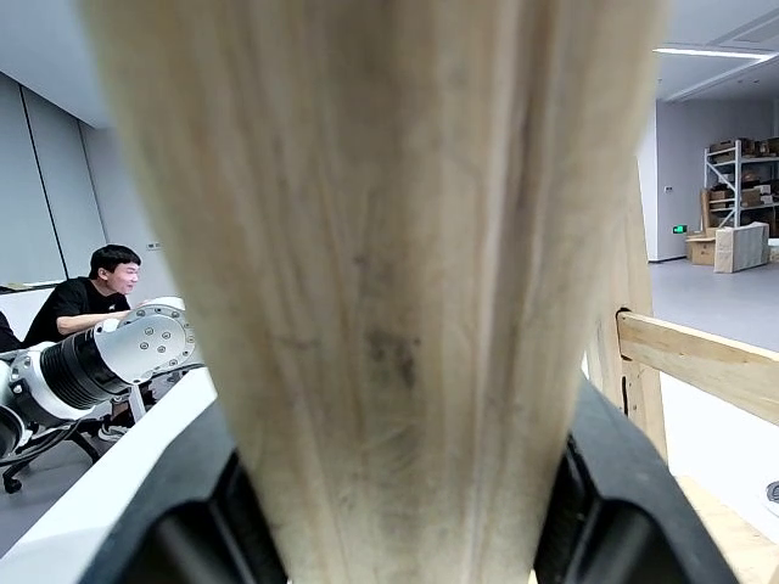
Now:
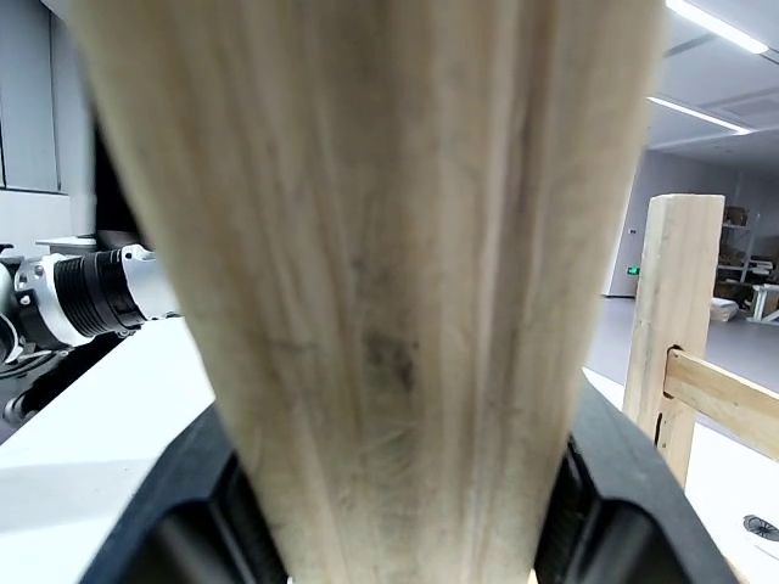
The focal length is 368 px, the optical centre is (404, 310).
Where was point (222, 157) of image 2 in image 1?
moved
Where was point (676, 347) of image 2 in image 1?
[624, 309]
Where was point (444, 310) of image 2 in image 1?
moved
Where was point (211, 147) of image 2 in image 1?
moved
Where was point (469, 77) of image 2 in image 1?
moved
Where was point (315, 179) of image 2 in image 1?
moved
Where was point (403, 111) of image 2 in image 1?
moved
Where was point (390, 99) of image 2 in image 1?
moved
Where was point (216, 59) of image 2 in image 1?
moved
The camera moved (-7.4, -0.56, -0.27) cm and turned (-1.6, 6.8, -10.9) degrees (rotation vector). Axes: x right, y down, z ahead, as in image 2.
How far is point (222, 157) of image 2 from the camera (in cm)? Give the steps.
Same point in image 1: it moved, so can't triangulate
Depth by eye ~ 4.1 cm
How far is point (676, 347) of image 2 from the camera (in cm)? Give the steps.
Same point in image 1: (624, 309)
Lens distortion: small
Corrected for the turn = (624, 309) rotated by (1.6, -6.8, 10.9) degrees = (566, 334)
Shift in x = 566 - 676 = -110 px
Pixels from centre = 566 - 404 = 162 px
Depth = (focal length * move right - pixels from centre * move ahead) / shift = (368 * (-7.4) - 162 * (-0.27)) / (-110) = (-2723.2 - (-43.74)) / (-110) = -2679.46 / (-110) = 24.4 cm
